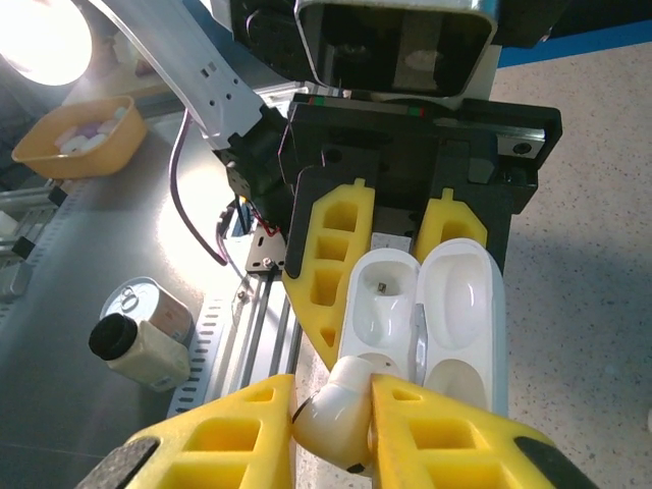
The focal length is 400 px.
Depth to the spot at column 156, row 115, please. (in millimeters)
822 millimeters.
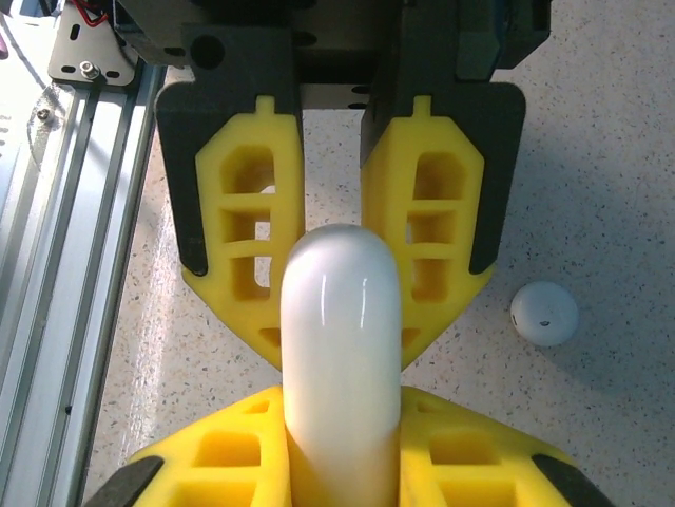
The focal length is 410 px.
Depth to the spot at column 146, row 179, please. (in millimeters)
325 millimeters.
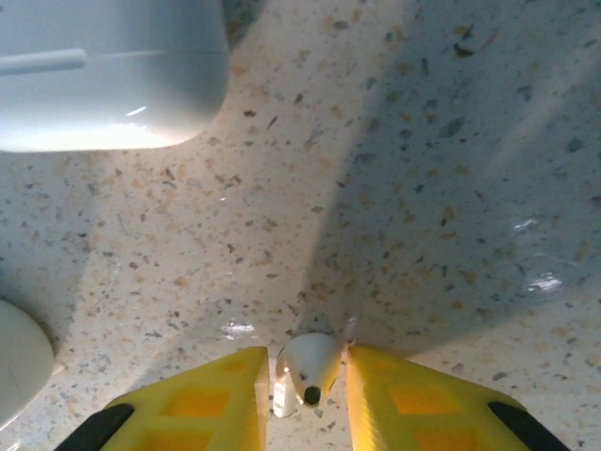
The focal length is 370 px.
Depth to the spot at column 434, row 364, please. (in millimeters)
87 millimeters.
